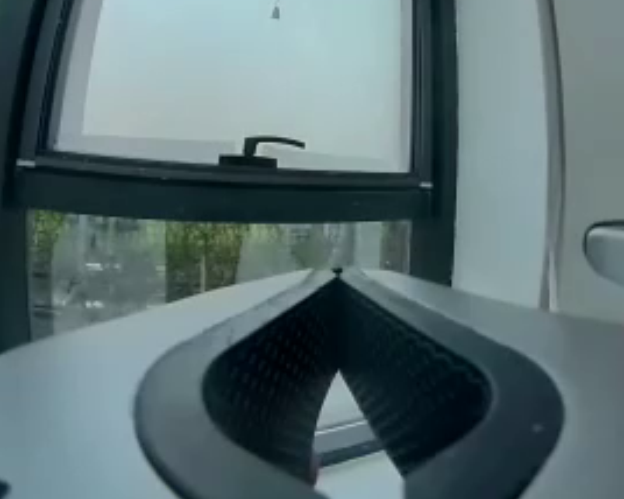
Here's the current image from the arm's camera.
[request] Tell me the distance from the camera to the surface at (357, 138). No need to be exact. Say it as you would aloud.
[reply] seven hundred ninety-four millimetres
[request] Tell me the distance from the camera to the surface at (376, 192). No need to be exact. Say it as you would aloud.
[reply] seven hundred sixty-six millimetres
[request] Tell me the distance from the camera to the surface at (98, 166). No need to be exact. Say it as you would aloud.
[reply] five hundred seventy-two millimetres
[request] Tell me the distance from the camera to the surface at (301, 64). No need to be exact. Say it as you would aloud.
[reply] seven hundred four millimetres
[request] Tell me the distance from the camera to the surface at (590, 101). No need to be exact. Say it as you would aloud.
[reply] four hundred thirty millimetres
[request] Tell me the distance from the camera to the surface at (366, 59). No need to be exact. Say it as you would aloud.
[reply] seven hundred fifty-three millimetres
